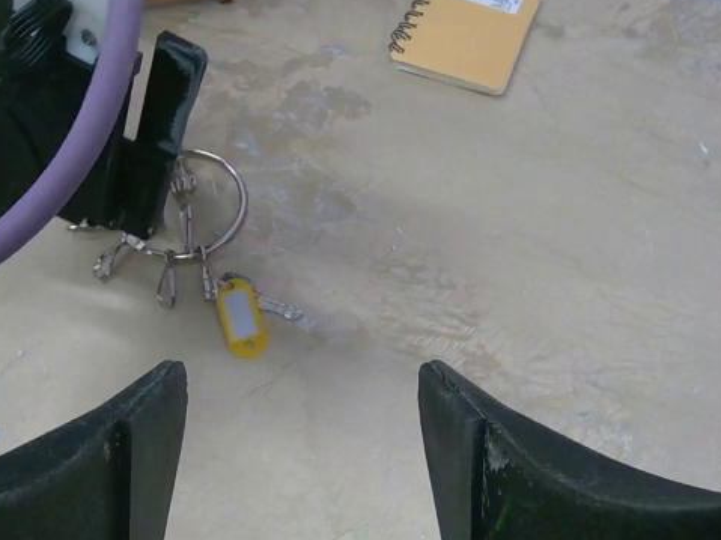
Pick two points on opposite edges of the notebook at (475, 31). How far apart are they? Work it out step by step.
Real size ≈ 8.4 cm
Opposite edges: (408, 11), (522, 45)
Size in pixels = √((522 − 408)² + (45 − 11)²) = 119 px
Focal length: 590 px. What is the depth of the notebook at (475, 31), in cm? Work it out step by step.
Distance = focal length × real size / size in pixels = 590 × 8.4 / 119 = 41.6 cm
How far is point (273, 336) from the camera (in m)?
0.34
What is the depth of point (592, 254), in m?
0.35
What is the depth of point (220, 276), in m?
0.36
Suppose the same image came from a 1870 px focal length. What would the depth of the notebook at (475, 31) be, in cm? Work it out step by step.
Distance = focal length × real size / size in pixels = 1870 × 8.4 / 119 = 132.0 cm
